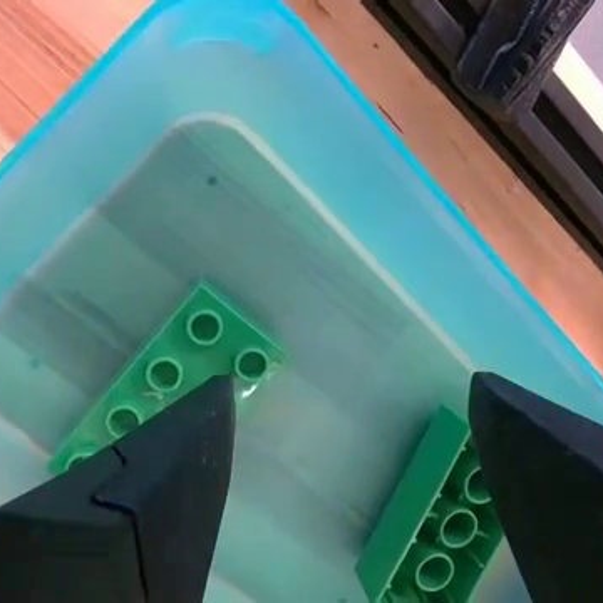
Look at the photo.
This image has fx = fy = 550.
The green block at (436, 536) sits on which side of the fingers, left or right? right
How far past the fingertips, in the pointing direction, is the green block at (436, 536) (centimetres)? ~4.1 centimetres
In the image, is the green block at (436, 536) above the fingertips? no
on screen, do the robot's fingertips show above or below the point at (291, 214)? below
